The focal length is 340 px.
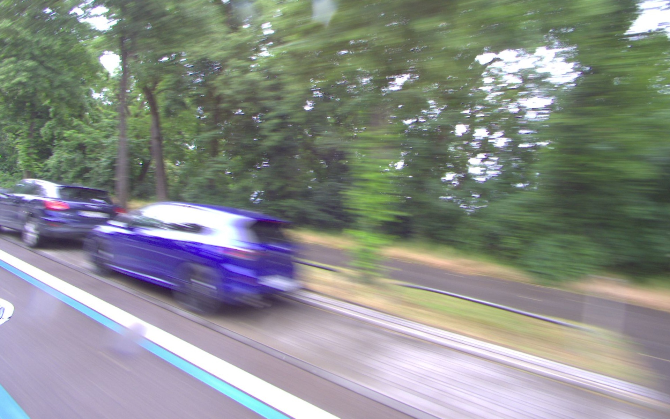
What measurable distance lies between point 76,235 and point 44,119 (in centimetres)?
3023

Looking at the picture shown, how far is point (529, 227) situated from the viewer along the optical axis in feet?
35.3

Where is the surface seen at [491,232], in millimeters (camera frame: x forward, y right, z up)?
(11635, 5233, -431)

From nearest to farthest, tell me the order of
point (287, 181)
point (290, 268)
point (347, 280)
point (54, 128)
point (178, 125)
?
1. point (290, 268)
2. point (347, 280)
3. point (287, 181)
4. point (178, 125)
5. point (54, 128)

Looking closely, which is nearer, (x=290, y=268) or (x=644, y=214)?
(x=290, y=268)

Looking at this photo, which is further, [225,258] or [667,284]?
[667,284]

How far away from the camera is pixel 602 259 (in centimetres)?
934

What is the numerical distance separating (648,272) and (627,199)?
11.7 feet

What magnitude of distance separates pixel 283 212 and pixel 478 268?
343 inches

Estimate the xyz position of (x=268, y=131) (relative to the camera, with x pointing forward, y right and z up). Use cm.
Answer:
(1475, -289, 358)

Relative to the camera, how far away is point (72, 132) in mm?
27937

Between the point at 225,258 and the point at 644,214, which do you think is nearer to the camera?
the point at 225,258

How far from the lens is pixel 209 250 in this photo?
4.60 m

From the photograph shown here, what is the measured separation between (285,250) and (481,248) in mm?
9196

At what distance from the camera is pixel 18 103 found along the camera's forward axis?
1715 centimetres

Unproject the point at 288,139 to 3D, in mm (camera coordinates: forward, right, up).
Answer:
(15408, -2173, 3407)

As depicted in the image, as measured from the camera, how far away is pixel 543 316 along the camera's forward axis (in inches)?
257

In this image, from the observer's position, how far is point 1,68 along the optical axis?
51.4ft

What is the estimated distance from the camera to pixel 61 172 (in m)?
26.9

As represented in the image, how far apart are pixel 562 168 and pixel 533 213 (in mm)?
2363

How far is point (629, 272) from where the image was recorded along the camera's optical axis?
10.7 metres

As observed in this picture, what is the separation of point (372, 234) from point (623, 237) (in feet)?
27.6

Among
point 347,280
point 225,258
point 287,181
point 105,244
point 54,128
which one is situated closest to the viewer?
point 225,258
